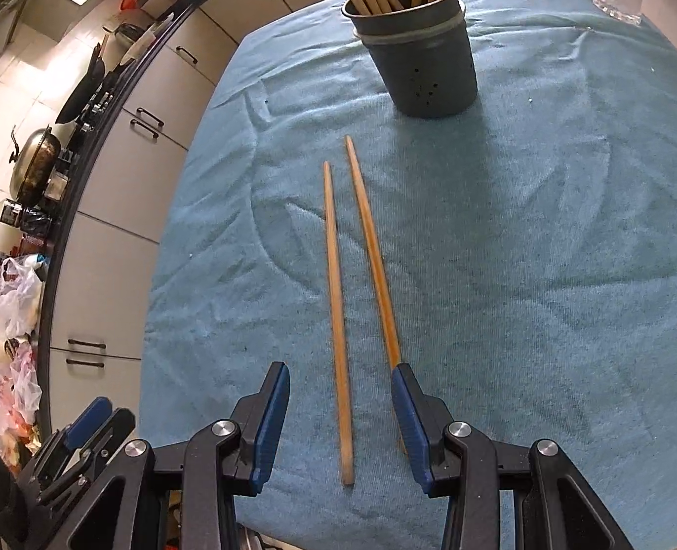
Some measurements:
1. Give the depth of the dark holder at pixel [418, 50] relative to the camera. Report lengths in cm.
Roughly 14.7 cm
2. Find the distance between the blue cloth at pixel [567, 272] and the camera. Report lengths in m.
Roughly 0.145 m
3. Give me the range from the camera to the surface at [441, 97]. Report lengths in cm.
Roughly 18.5 cm
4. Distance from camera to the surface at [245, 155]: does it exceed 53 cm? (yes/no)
No
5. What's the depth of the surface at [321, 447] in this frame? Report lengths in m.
Roughly 0.179 m
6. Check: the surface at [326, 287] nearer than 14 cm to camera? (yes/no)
No
